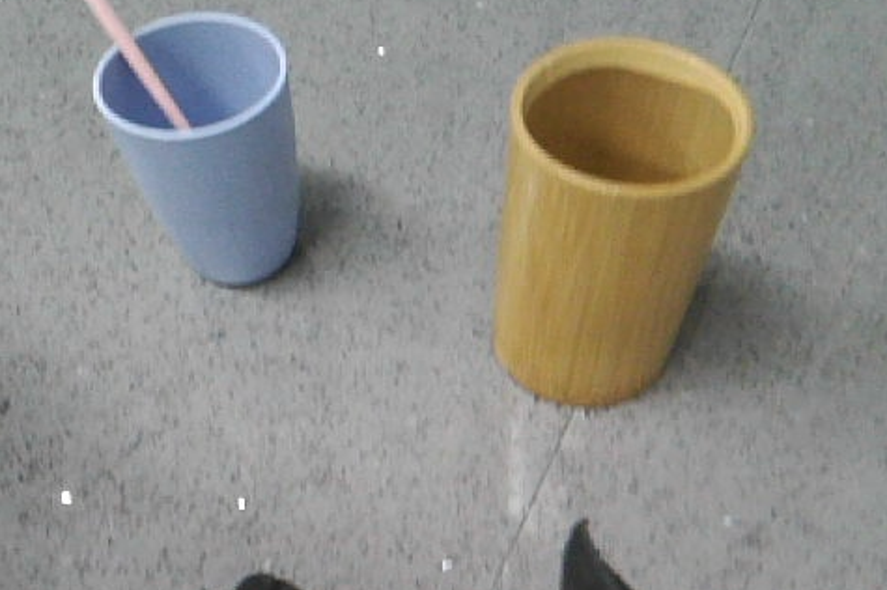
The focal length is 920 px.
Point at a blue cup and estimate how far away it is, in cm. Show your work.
Location: (219, 182)
Endpoints: (161, 20), (286, 262)
Size in pixels = √((286 - 161)² + (262 - 20)²) = 272 px
Real size ≈ 11.7 cm
Distance = focal length × real size / size in pixels = 920 × 11.7 / 272 = 39.6 cm
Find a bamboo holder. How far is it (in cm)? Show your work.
Location: (630, 139)
Endpoints: (530, 389), (660, 43)
Size in pixels = √((660 - 530)² + (389 - 43)²) = 370 px
Real size ≈ 14.5 cm
Distance = focal length × real size / size in pixels = 920 × 14.5 / 370 = 36.1 cm
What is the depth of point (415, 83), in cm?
52.9
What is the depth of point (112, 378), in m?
0.42
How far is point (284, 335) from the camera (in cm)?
42.8
